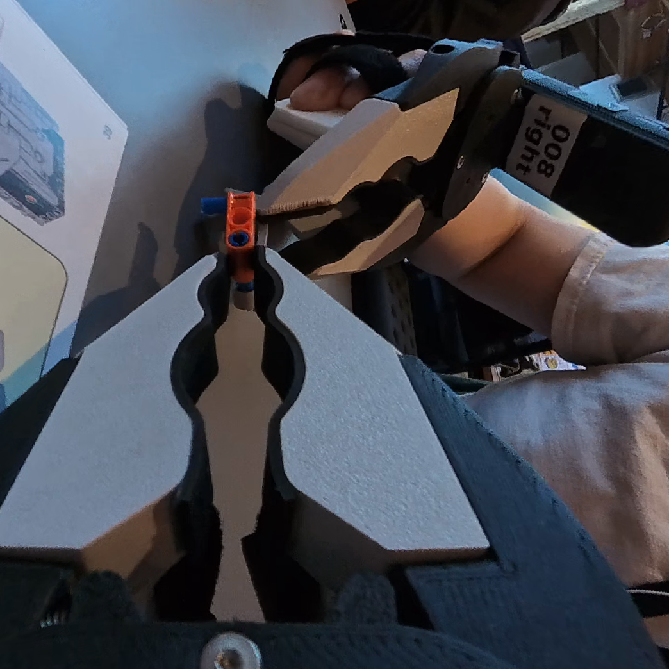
If I drew a straight line from the surface at x=391, y=612 to the surface at x=47, y=441, how long would it be? In mm, please. Leave out the unit.

53

Please tell me the depth of the surface at x=391, y=612 as seen from the camera. In mm, please. Leave out the unit.

61

Which of the surface at x=172, y=189 and the surface at x=275, y=66 is at the front, depth-wise?

surface at x=172, y=189

Between the surface at x=15, y=456 and the surface at x=361, y=61, which is nearer the lens?

surface at x=15, y=456

Where along the depth axis is the surface at x=24, y=325, counting from the camera? In mm, please. Leave out the unit.

98

Based on this photo, what's the distance between the surface at x=172, y=189 and the surface at x=24, y=325? In mm, please. Leave out the unit.

84

Say the depth of the surface at x=47, y=441. In mm, please. Leave out the unit.

74

What's the length of the vector from the surface at x=15, y=456 to the surface at x=361, y=61? In mm, please. Leave out the unit.

190

